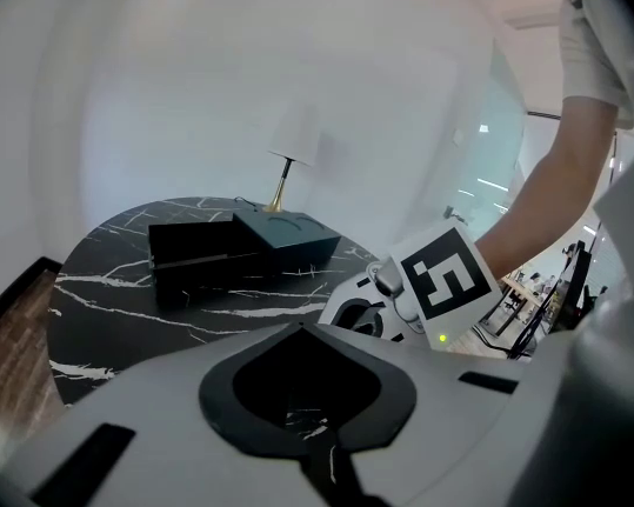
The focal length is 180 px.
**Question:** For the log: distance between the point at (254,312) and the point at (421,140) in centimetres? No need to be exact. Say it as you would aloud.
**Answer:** one hundred seven centimetres

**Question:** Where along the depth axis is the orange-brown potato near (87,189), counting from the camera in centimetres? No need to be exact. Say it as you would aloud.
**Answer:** orange-brown potato not found

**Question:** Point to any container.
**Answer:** (241,244)

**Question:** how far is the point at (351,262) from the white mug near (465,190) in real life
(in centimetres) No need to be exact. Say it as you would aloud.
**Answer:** no white mug in this image

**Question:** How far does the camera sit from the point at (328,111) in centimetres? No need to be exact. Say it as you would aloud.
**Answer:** fifty-nine centimetres

